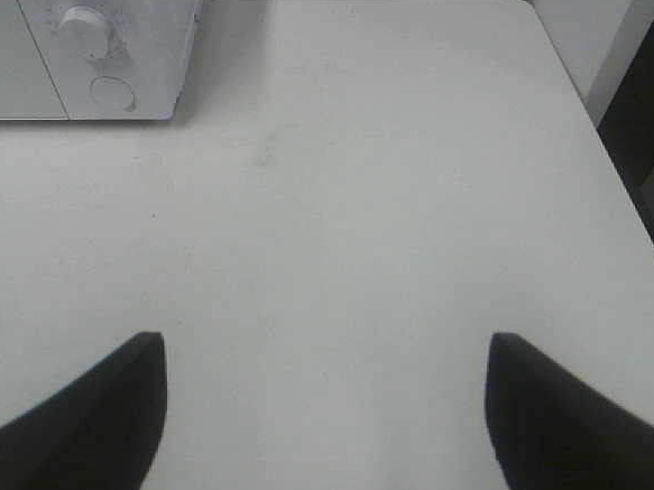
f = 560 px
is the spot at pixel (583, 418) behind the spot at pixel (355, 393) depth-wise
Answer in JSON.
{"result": false}
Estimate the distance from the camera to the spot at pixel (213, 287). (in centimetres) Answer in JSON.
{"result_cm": 41.3}
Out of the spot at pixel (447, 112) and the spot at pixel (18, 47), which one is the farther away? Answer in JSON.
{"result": "spot at pixel (447, 112)"}
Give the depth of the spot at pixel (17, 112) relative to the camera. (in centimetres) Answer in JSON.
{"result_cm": 49.7}
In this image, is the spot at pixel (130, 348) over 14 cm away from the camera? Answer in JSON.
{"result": false}
